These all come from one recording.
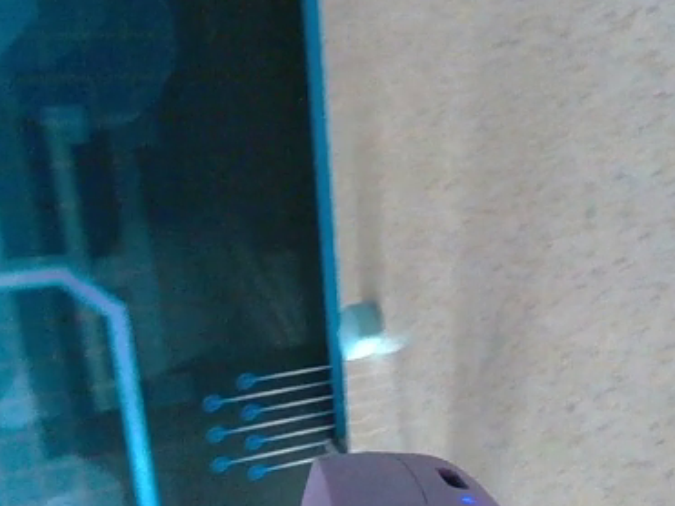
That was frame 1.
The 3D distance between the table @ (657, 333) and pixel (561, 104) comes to 122 mm.
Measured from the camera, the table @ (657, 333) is 292 mm away.
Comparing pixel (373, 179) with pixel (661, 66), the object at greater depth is pixel (373, 179).
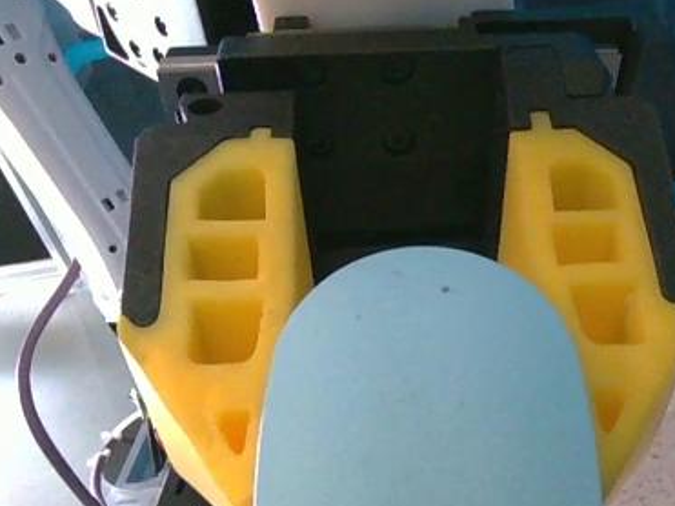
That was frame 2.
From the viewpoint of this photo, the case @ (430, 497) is 78 mm away.
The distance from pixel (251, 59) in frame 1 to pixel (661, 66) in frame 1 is 521 mm.
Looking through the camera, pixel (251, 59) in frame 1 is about 741 mm away.
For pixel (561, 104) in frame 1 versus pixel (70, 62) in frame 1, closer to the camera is pixel (561, 104) in frame 1.
